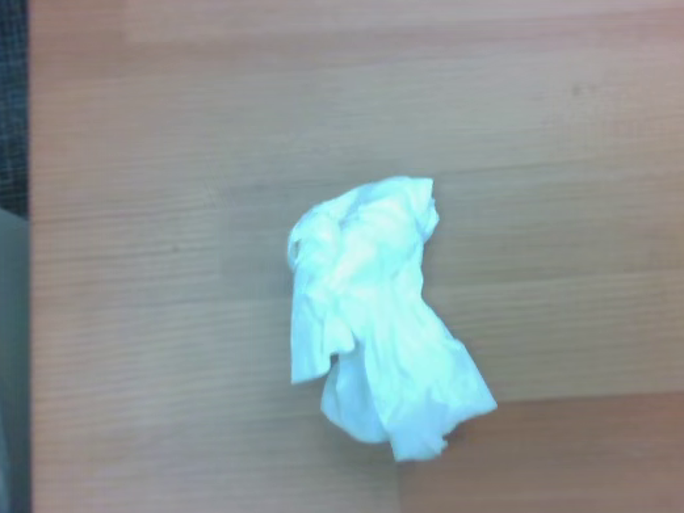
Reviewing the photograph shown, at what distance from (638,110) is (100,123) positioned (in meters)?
0.197

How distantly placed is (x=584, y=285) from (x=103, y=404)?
6.83 inches

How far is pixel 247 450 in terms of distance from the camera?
26.9cm

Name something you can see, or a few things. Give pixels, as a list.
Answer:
- tissue [378, 319]

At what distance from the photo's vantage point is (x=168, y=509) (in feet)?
0.875

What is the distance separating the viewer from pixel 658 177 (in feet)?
0.914

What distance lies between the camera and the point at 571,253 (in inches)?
10.83

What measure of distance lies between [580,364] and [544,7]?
0.135m

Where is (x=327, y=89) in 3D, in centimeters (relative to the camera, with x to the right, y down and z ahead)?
(-0.5, -6.3, 30.1)

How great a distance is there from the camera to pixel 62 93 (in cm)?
30.1

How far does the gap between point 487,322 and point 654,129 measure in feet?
0.302

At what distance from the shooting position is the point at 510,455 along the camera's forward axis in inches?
10.40

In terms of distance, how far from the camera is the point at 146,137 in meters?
0.297

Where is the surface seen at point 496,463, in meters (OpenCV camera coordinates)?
(0.053, 0.071, 0.264)

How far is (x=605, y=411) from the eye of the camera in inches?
10.47
